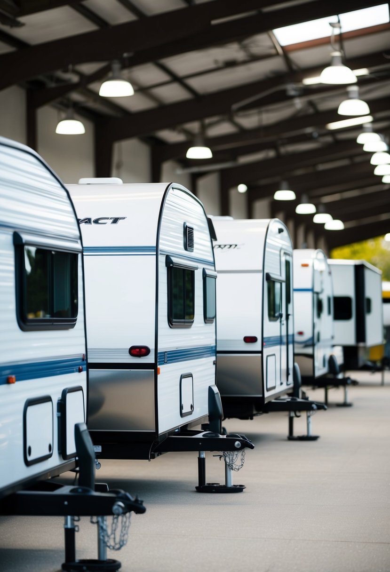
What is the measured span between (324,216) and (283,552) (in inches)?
992

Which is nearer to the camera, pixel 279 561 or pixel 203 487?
pixel 279 561

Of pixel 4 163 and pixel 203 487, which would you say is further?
pixel 203 487

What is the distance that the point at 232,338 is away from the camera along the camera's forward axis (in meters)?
10.3

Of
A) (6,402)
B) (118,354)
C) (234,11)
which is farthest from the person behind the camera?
(234,11)

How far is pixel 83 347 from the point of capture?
6.11 m

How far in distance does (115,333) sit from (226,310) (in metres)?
3.24

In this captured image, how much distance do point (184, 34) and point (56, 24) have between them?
2.02m

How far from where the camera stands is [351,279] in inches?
742

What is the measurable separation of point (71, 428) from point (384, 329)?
1990 centimetres

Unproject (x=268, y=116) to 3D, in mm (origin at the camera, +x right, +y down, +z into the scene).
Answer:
(1917, -4431, 22812)

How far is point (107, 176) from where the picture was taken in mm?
17906

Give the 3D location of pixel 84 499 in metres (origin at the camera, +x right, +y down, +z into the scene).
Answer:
(-0.63, 1.22, 4.99)

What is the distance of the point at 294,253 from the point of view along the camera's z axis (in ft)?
48.2

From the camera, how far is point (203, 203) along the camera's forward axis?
25875 mm

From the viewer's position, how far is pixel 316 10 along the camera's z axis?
47.8ft

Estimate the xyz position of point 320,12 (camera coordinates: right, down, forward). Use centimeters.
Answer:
(209, -455, 1456)

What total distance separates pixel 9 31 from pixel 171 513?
29.6ft

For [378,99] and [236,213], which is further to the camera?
[236,213]

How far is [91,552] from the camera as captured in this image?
5.99 meters

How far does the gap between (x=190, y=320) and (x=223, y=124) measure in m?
15.0

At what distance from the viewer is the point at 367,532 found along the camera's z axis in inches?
254

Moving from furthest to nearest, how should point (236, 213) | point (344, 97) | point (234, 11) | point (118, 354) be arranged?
point (236, 213) > point (344, 97) > point (234, 11) > point (118, 354)
